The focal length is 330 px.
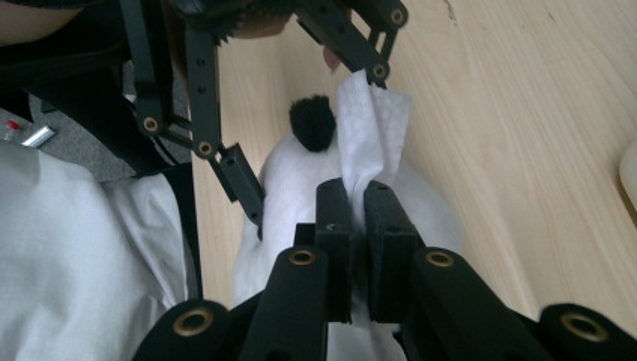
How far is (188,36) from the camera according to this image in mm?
121

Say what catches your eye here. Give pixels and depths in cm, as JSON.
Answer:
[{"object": "white wipe", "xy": [371, 127], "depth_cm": 10.7}]

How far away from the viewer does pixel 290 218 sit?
0.12 metres

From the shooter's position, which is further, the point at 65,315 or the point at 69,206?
the point at 69,206

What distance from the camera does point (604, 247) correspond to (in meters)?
0.23

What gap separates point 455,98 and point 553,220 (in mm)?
121

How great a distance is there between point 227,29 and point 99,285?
0.904ft

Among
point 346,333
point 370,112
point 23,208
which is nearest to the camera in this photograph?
point 346,333

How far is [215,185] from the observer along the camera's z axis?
0.28 m

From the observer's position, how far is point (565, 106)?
265 mm

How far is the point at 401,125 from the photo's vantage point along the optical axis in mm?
121

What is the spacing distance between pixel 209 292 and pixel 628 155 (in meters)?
0.32

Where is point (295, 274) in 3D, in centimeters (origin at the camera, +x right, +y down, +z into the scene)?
(-0.4, 1.8, 6.4)

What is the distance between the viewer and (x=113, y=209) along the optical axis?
1.125ft

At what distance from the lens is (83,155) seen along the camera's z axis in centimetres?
109.0

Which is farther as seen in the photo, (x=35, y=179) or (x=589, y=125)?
(x=35, y=179)

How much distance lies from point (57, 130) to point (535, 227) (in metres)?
1.41

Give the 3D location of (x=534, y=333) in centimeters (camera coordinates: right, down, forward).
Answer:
(3.8, 2.7, 5.6)
